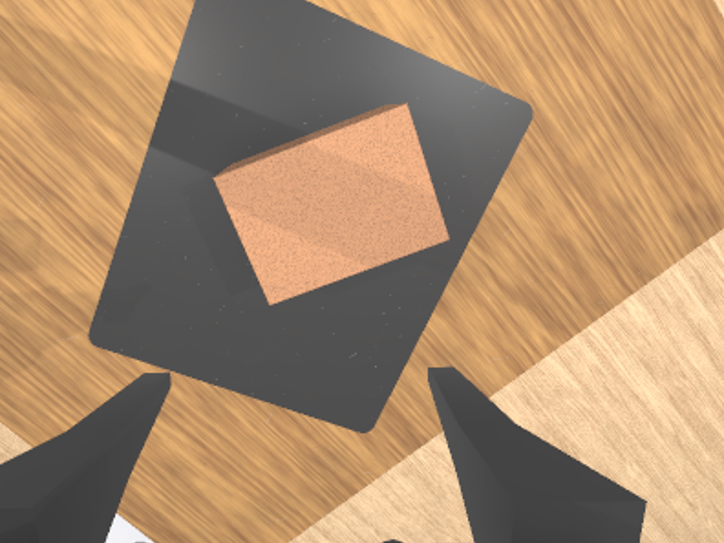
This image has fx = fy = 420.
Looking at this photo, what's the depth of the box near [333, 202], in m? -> 0.343
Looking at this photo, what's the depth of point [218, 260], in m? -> 0.443
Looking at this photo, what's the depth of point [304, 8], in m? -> 0.364
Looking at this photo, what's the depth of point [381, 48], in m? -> 0.388
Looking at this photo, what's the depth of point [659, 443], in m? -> 1.542
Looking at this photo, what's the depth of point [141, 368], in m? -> 0.479
